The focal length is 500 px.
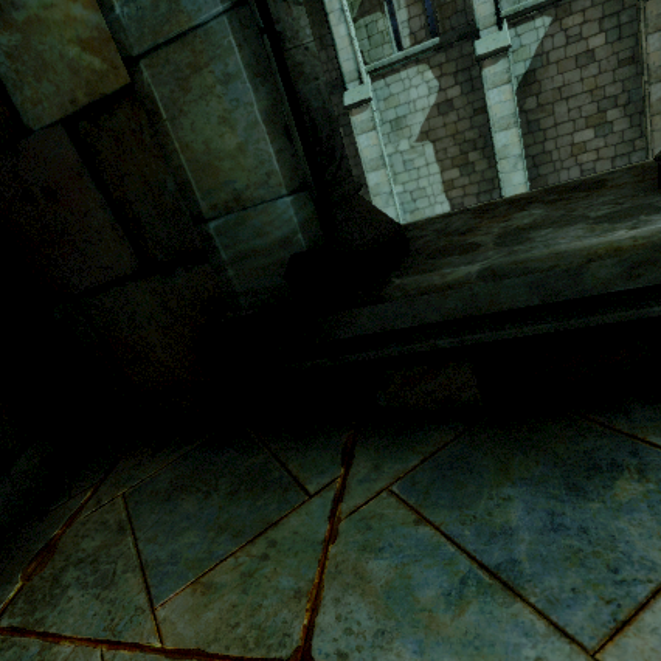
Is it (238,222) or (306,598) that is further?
(238,222)

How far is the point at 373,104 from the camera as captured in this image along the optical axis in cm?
1532

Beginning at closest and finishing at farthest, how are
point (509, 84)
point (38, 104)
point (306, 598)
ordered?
1. point (306, 598)
2. point (38, 104)
3. point (509, 84)

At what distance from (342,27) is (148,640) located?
1627cm

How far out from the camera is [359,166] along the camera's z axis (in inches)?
645

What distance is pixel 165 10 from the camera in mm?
1022

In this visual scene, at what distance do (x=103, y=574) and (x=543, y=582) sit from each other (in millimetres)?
1025

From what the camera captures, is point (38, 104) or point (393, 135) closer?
point (38, 104)

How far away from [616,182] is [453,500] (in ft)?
2.87

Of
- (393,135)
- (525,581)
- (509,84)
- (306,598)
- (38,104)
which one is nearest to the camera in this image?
(525,581)

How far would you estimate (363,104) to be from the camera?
15.1 m

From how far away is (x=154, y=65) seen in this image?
3.55 ft

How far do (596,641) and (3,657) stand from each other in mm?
1241

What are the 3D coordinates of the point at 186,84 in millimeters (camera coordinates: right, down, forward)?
(-325, -548, 1090)

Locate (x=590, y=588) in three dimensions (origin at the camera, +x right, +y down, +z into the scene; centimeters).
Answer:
(43, 44, 89)

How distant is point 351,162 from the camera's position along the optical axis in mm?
16370

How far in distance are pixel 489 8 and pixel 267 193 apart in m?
15.4

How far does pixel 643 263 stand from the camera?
1044 millimetres

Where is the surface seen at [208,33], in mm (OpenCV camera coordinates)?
(-260, -622, 1031)

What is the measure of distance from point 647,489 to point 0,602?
1.56 metres

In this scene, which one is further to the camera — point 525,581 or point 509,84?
point 509,84

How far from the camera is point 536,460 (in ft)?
3.83

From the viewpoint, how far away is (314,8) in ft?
48.0
